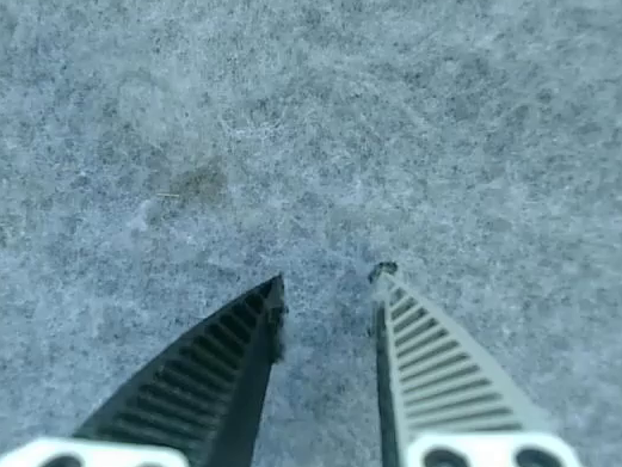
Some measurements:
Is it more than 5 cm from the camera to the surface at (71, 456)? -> yes
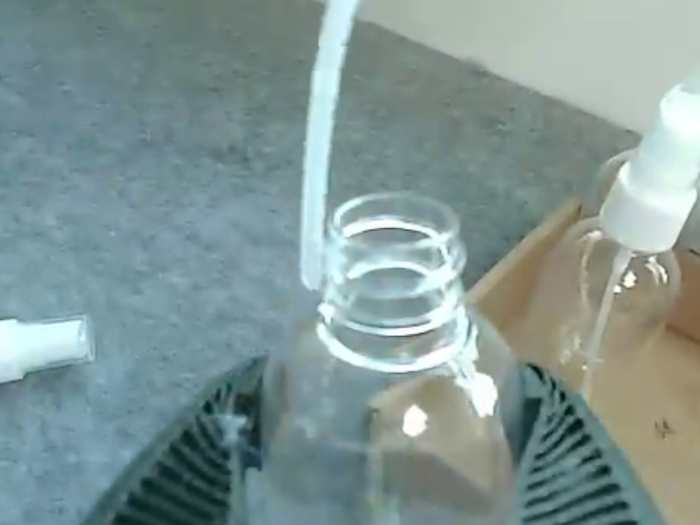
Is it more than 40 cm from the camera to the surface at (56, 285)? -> no
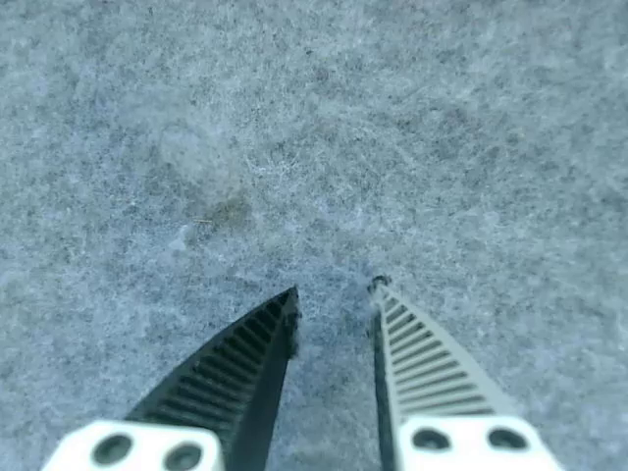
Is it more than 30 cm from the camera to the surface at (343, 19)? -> no
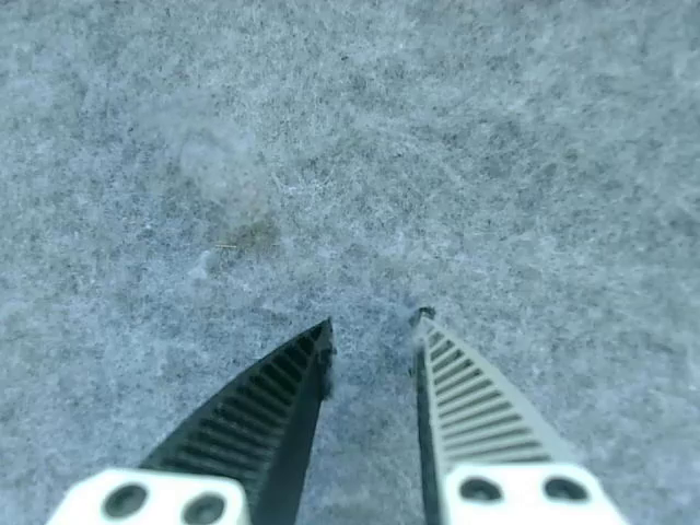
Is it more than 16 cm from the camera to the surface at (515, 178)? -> no
